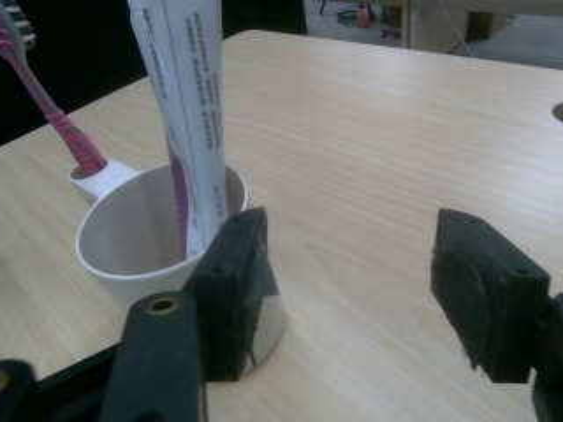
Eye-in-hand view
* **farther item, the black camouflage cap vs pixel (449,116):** not in frame
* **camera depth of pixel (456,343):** 19.6 cm
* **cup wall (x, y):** (132,255)
